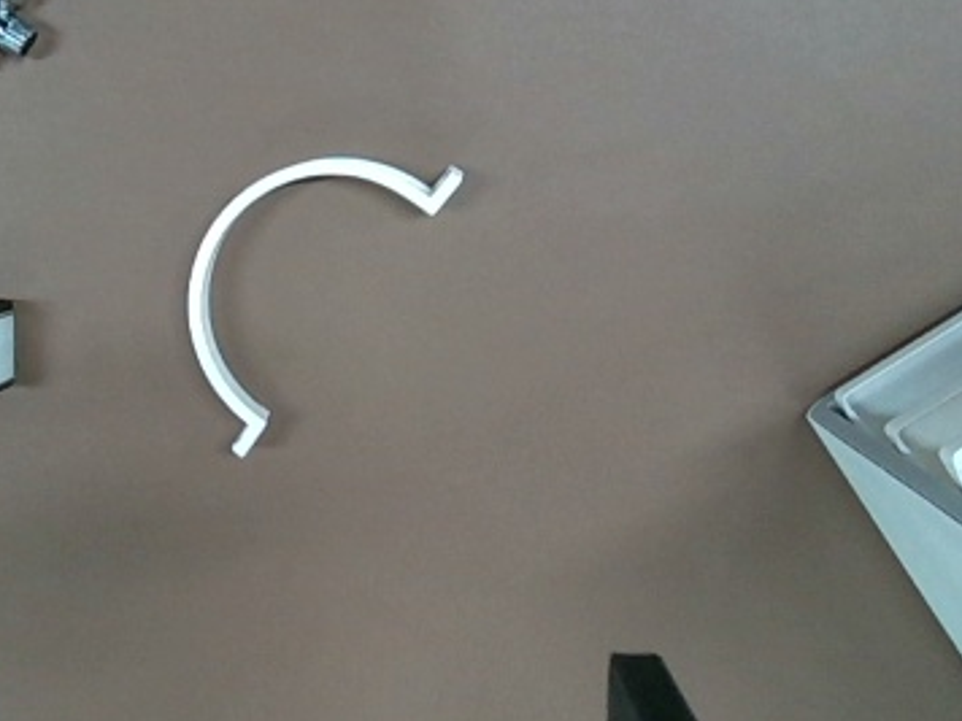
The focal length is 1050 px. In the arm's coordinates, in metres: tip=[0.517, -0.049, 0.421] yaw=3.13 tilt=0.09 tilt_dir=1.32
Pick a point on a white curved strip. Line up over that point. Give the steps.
White curved strip: at (336, 166)
Spot straight below the gripper: (368, 261)
Gap right in the image ~ -0.016 m
Gap up in the image ~ 0.054 m
Image right, in the arm's axes = (cos(yaw), sin(yaw)) = (cos(3.13), sin(3.13)) = (-1.000, 0.012)
Image up, in the arm's axes = (-sin(yaw), cos(yaw)) = (-0.012, -1.000)
Move = gap right * image right + gap up * image up = -0.016 * (-1.000, 0.012) + 0.054 * (-0.012, -1.000) = (0.015, -0.054) m
Goal = tip + move = (0.517, -0.049) + (0.015, -0.054) = (0.532, -0.103) m
Distance to move = sqrt(0.015**2 + (-0.054)**2) = 0.056 m
Lined up already (within 0.02 m)? 0.056 >= 0.02, so no
